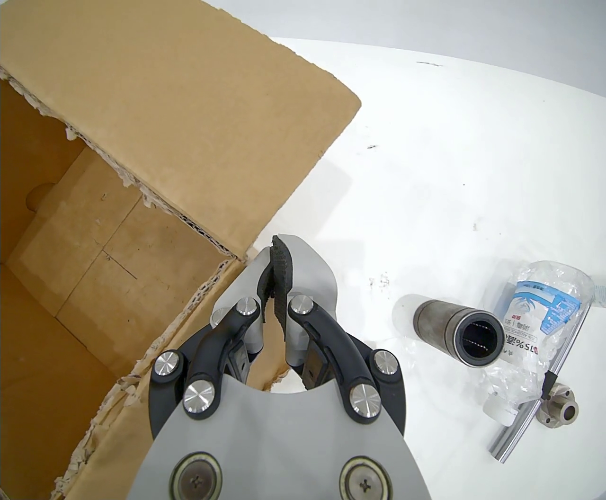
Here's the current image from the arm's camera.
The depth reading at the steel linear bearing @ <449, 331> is 20.4 cm.
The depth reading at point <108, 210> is 28.4 cm.
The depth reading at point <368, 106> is 29.5 cm.
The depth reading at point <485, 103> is 29.0 cm.
